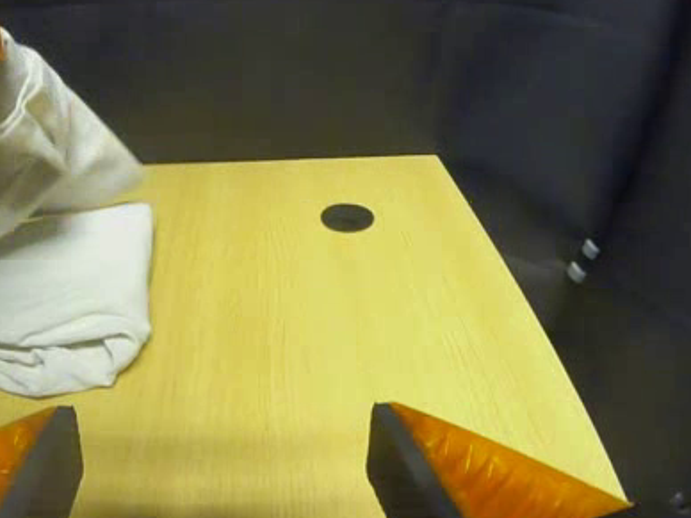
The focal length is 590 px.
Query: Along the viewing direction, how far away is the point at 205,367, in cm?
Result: 42.0 cm
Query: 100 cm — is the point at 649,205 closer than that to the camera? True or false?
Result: True
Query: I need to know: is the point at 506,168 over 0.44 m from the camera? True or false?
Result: True
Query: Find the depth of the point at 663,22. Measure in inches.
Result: 21.4 in
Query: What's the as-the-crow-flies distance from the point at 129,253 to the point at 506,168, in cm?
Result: 48.8 cm
